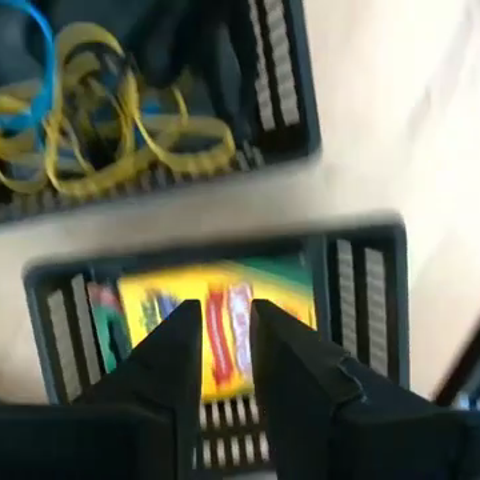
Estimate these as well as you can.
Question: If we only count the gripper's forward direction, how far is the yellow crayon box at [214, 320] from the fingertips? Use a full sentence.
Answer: Projected onto the approach axis, the distance from the fingertips to the yellow crayon box at [214, 320] comes to 100mm.

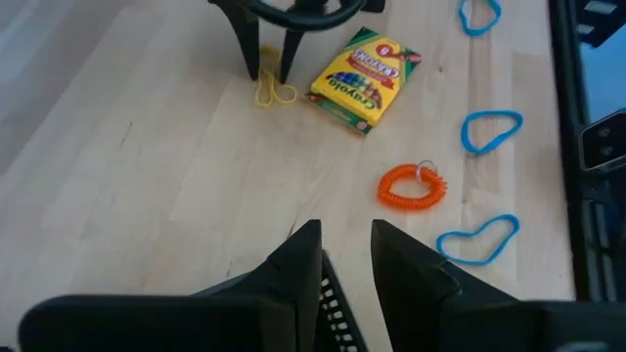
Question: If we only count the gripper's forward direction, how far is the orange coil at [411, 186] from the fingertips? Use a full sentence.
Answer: Projected onto the approach axis, the distance from the fingertips to the orange coil at [411, 186] comes to 161mm.

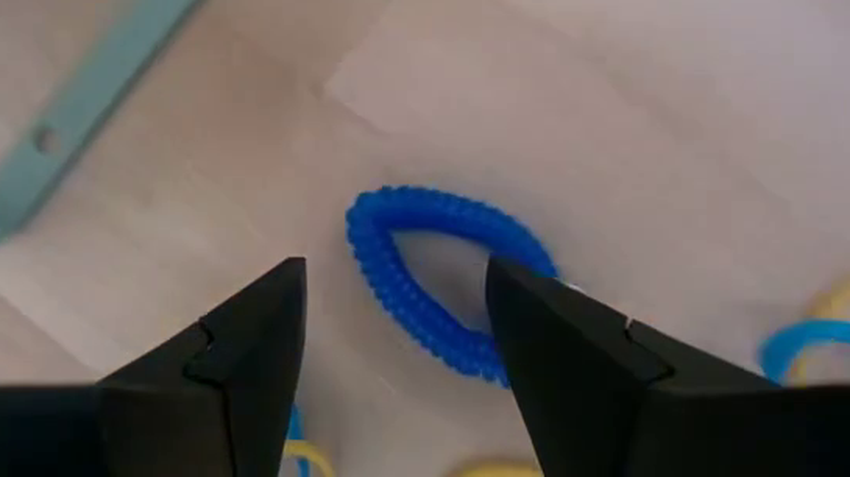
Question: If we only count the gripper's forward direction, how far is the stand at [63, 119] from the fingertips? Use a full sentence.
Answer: Projected onto the approach axis, the distance from the fingertips to the stand at [63, 119] comes to 34mm.

